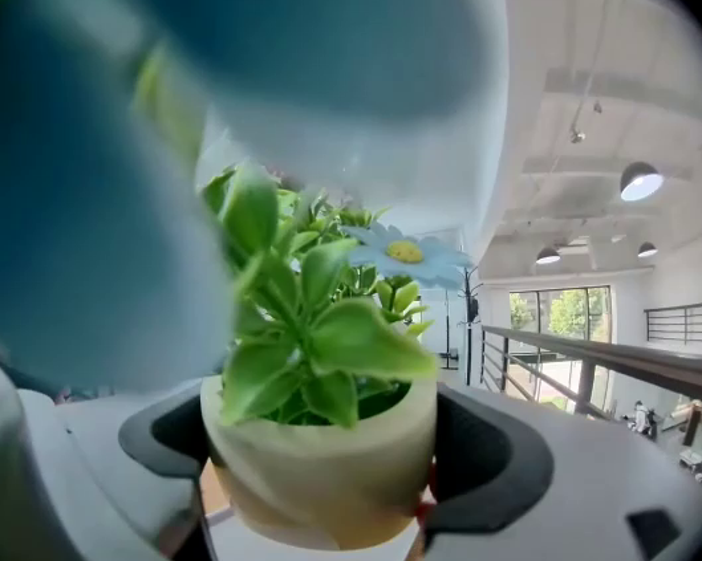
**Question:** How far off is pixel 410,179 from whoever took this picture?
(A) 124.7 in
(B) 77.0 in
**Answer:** (A)

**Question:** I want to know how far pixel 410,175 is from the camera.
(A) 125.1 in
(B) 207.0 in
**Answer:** (A)

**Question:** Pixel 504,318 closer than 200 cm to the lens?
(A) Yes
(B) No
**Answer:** (B)

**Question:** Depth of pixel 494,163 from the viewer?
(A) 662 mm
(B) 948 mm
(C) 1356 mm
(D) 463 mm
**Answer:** (C)

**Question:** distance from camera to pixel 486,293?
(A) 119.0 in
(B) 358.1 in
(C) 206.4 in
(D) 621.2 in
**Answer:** (C)

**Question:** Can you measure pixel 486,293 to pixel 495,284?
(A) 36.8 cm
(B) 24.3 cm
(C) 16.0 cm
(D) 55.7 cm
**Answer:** (A)

